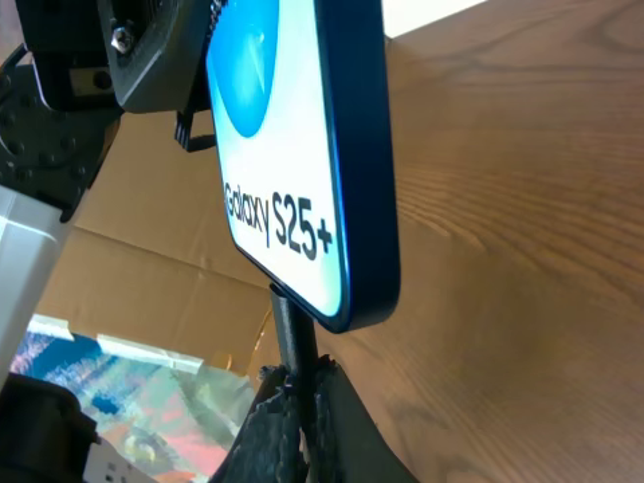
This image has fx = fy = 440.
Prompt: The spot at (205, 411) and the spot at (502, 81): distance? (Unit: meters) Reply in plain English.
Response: The estimated distance from the spot at (502, 81) to the spot at (205, 411) is 0.909 metres.

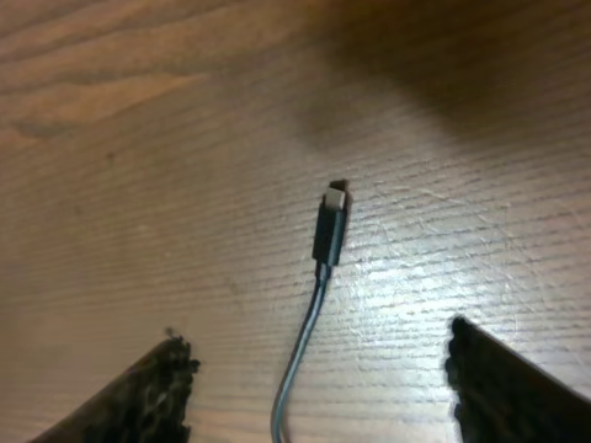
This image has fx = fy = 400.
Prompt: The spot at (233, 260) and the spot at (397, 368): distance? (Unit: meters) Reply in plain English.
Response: The estimated distance from the spot at (397, 368) to the spot at (233, 260) is 0.086 metres.

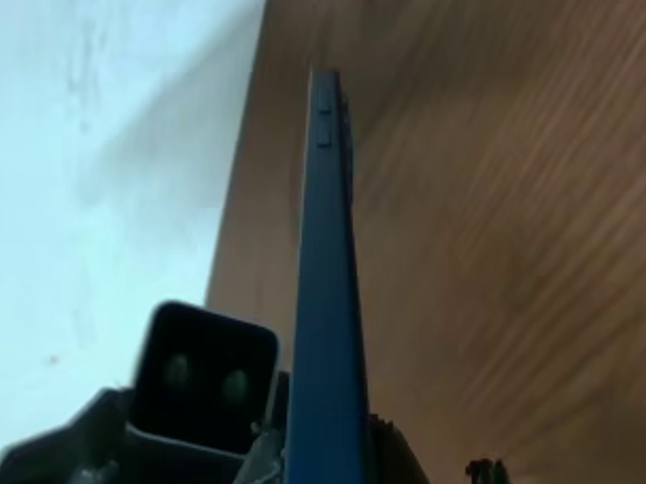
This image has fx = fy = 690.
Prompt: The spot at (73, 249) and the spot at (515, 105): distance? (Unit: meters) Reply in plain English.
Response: The estimated distance from the spot at (515, 105) to the spot at (73, 249) is 0.359 metres.

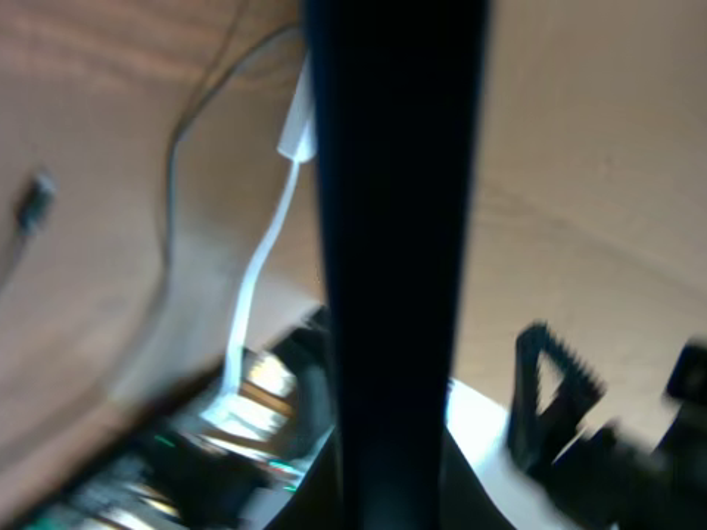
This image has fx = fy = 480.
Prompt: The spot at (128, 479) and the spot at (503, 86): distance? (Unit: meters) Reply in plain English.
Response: The estimated distance from the spot at (503, 86) to the spot at (128, 479) is 0.798 metres.

